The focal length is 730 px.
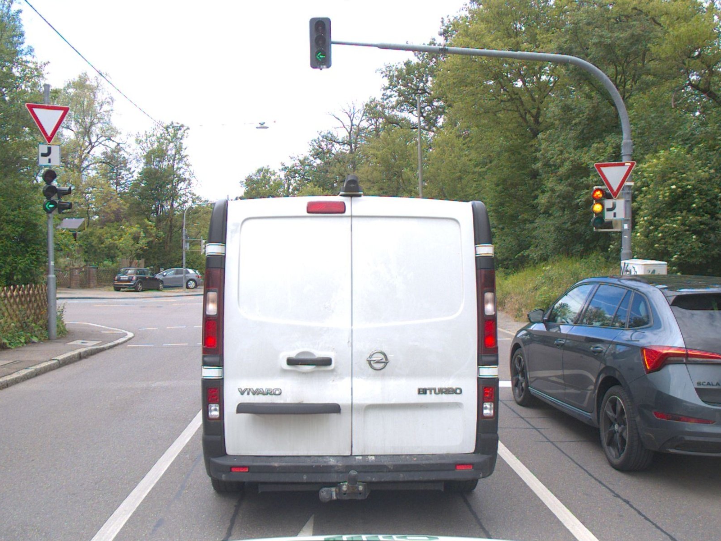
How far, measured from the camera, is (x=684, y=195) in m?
19.0

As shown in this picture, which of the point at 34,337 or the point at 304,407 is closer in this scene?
the point at 304,407

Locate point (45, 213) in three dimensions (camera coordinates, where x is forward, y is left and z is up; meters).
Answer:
(15.25, 6.67, 1.15)

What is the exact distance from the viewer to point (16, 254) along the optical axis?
48.1 feet

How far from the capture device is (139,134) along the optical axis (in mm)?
67279

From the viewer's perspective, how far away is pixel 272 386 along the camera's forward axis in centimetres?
425

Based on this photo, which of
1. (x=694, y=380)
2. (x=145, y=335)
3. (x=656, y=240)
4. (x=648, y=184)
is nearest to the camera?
(x=694, y=380)

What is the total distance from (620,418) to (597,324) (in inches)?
37.4

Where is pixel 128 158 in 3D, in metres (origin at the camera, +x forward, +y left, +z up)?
(65.96, 21.17, 9.78)

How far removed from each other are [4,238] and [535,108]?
23299 millimetres

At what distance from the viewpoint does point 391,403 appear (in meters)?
4.28

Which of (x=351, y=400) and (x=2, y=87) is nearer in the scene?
(x=351, y=400)

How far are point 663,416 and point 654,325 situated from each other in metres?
0.70

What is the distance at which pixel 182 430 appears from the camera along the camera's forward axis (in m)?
6.85

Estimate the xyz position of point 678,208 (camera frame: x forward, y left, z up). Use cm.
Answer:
(1896, -821, 152)

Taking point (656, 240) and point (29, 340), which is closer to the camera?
point (29, 340)

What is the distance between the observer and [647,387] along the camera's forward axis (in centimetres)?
530

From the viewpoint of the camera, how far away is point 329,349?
425cm

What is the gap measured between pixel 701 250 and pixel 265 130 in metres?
18.8

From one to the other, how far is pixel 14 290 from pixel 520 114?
23.3m

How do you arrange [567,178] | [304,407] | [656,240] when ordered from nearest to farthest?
[304,407]
[656,240]
[567,178]

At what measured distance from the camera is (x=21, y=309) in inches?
529

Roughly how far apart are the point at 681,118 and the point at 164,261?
50.5 metres
